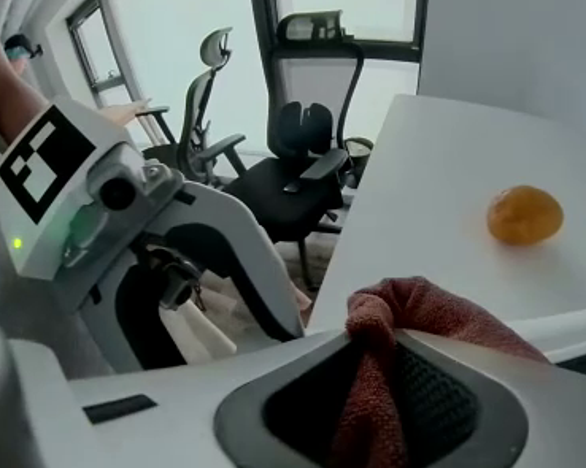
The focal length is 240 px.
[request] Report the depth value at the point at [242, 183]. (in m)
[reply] Maybe 1.187 metres.
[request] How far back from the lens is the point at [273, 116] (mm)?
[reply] Looks like 1187 millimetres.
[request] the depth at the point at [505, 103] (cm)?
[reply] Roughly 66.5 centimetres from the viewpoint.
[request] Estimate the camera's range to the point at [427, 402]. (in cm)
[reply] 7.3 centimetres.
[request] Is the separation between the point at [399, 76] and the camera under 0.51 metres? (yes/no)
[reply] no
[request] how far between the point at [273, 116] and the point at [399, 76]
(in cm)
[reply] I get 72.5 centimetres.
